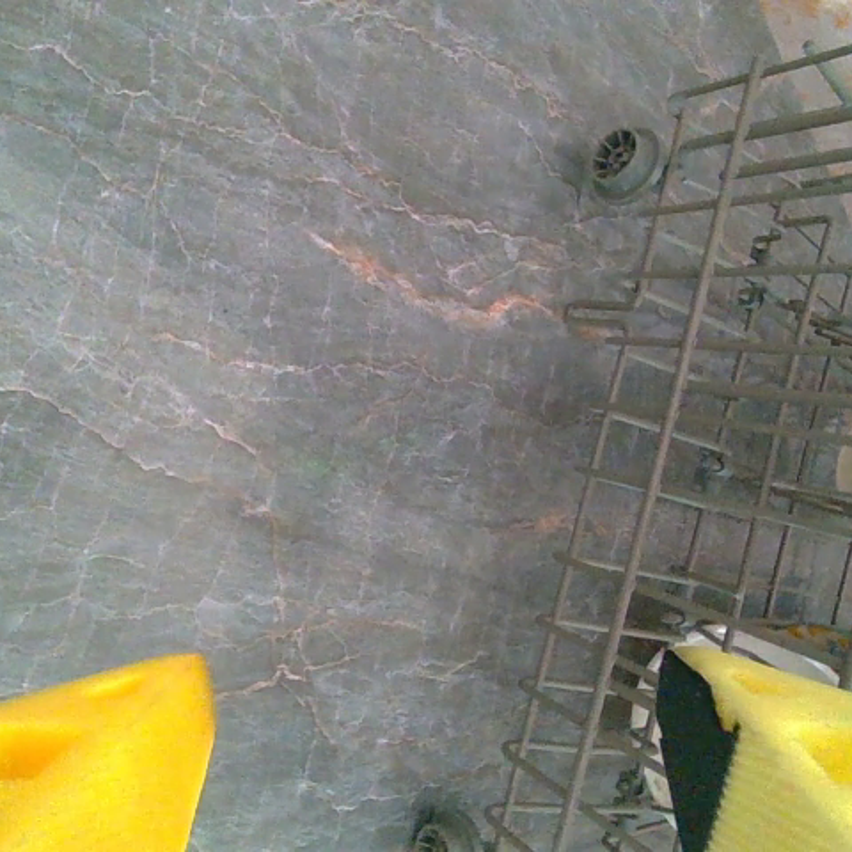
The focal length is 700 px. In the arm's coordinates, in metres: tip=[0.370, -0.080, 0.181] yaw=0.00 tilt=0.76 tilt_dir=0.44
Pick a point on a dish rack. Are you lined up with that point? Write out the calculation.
Dish rack: at (726, 522)
Where the gripper would land, going straight down: (94, 481)
Error right in the picture ~ 0.386 m
Error up in the picture ~ -0.090 m
Picture right, in the arm's axes = (cos(yaw), sin(yaw)) = (cos(0.00), sin(0.00)) = (1.000, 0.000)
Picture up, in the arm's axes = (-sin(yaw), cos(yaw)) = (0.000, 1.000)
Move = error right * picture right + error up * picture up = 0.386 * (1.000, 0.000) + (-0.090) * (0.000, 1.000) = (0.386, -0.090) m
New position = tip + move = (0.370, -0.080) + (0.386, -0.090) = (0.756, -0.170) m
Length of the move = sqrt(0.386**2 + (-0.090)**2) = 0.396 m
Lined up (within 0.02 m)? 0.396 >= 0.02, so no
